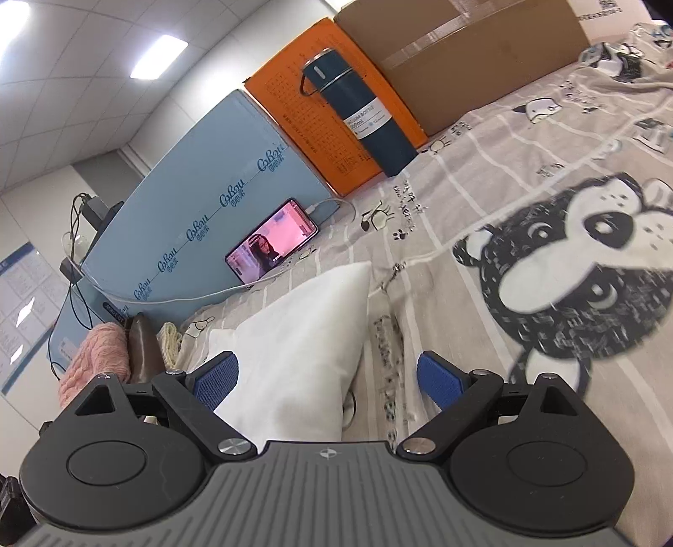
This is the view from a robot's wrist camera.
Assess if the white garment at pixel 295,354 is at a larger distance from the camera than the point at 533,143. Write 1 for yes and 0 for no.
0
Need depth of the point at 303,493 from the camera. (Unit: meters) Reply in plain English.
The camera is separated from the point at 303,493 by 0.042 m.
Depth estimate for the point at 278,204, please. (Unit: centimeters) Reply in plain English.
Seen from the camera, the point at 278,204 lies at a depth of 51.1 cm.
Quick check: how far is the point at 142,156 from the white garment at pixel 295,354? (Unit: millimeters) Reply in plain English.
From the point at 142,156 to the white garment at pixel 295,354 it is 4774 mm.
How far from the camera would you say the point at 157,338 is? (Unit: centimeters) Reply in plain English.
The distance from the camera to the point at 157,338 is 51.8 cm.
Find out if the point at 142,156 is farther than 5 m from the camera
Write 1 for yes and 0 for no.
0
